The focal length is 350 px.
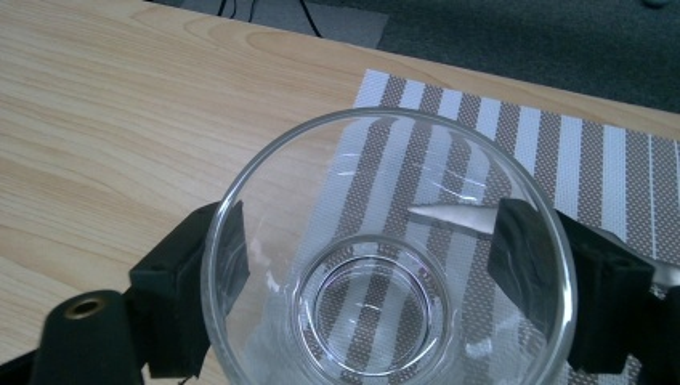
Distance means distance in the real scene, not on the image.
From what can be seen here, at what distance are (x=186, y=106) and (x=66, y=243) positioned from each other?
9.8cm

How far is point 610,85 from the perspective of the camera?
1024 millimetres

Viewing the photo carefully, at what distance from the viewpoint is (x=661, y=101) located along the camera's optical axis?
0.996m

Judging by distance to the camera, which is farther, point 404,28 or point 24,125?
point 404,28

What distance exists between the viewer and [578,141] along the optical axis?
7.54 inches

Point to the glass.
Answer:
(388,257)

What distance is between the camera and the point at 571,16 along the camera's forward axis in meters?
1.141

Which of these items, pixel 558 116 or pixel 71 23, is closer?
pixel 558 116

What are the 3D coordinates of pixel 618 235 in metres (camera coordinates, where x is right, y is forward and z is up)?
(0.136, 0.168, -0.021)

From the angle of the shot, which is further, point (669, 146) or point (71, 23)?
point (71, 23)

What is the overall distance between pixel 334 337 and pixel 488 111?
0.494 feet

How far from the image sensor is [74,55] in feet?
0.767

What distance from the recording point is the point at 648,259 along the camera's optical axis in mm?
160

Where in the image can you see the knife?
[454,218]

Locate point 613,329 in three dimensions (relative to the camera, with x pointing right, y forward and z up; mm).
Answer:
(52, 65, -26)

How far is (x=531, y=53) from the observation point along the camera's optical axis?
1.087m

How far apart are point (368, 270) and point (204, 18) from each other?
209 mm

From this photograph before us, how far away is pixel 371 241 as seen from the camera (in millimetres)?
165
